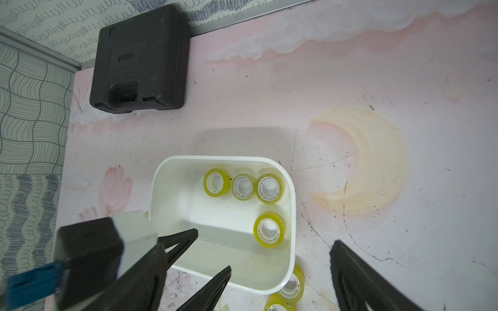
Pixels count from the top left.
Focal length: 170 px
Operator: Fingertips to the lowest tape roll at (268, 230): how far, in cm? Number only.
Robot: 21
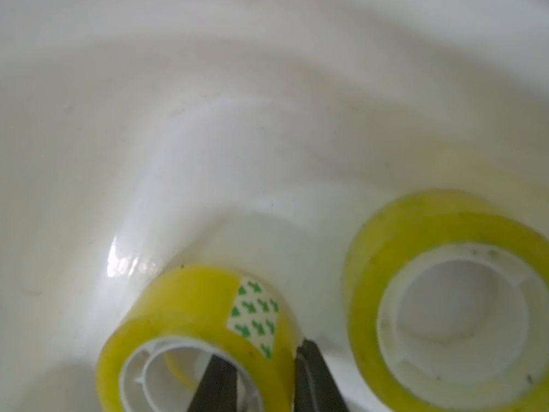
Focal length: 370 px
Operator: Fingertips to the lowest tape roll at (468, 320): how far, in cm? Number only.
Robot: 6
